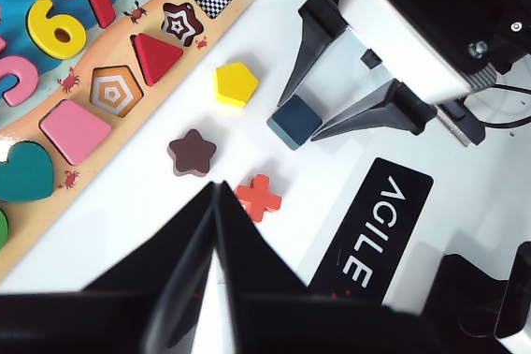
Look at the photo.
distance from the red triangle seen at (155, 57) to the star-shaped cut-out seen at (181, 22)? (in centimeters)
4.2 centimeters
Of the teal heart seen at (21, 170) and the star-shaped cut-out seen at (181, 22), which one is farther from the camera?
The star-shaped cut-out
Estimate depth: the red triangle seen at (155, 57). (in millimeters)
296 millimeters
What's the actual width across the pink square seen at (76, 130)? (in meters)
0.034 meters
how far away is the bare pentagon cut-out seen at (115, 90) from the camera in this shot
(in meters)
0.290 meters
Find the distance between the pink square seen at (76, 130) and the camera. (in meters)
0.265 meters
